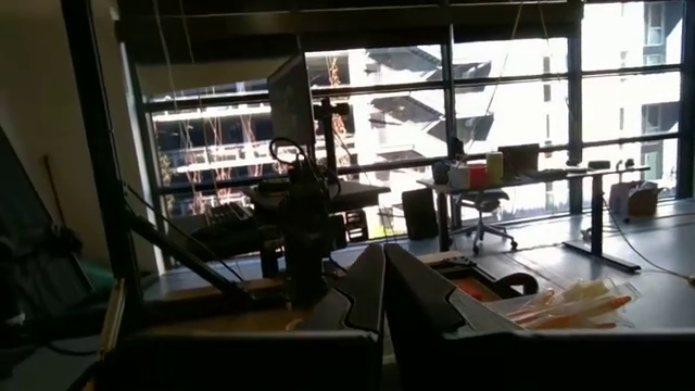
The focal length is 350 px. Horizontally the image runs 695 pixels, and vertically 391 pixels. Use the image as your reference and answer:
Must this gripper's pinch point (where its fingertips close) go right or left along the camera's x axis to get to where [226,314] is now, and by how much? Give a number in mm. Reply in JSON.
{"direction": "left", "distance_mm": 275}

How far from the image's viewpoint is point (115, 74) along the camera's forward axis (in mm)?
3106

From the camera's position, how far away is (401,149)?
12.079 feet

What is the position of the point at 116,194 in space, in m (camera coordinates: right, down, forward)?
(-0.450, 0.002, 0.656)

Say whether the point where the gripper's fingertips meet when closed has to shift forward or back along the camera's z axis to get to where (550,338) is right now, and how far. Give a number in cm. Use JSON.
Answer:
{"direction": "back", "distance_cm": 7.4}

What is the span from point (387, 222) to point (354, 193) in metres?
2.357

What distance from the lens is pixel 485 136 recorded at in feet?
12.371

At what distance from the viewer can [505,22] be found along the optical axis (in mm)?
3637

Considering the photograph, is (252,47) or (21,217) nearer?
(21,217)

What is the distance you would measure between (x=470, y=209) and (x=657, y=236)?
1.672m

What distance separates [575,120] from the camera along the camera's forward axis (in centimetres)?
389.7

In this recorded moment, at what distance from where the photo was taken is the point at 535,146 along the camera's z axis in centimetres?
270.0

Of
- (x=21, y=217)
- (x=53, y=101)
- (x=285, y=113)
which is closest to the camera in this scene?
(x=285, y=113)

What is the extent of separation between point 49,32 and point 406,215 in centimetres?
356.3

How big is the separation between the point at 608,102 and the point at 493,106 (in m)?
1.405

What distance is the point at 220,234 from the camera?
1115 mm

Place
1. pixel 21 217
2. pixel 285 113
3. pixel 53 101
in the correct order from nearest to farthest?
pixel 285 113
pixel 21 217
pixel 53 101

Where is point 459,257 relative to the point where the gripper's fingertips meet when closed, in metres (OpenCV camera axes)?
(0.250, 0.141, 0.762)

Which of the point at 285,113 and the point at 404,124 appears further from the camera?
the point at 404,124

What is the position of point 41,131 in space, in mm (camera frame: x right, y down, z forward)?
(-2751, -543, 3043)

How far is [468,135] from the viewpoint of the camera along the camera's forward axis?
12.288 ft

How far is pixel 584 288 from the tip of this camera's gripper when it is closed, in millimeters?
498

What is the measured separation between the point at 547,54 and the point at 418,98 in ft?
4.960

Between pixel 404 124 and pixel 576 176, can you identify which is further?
pixel 404 124

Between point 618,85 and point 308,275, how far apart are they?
4645mm

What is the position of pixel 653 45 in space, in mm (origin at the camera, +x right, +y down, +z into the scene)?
(3381, -1688, 3939)

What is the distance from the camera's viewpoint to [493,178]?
2.462 metres
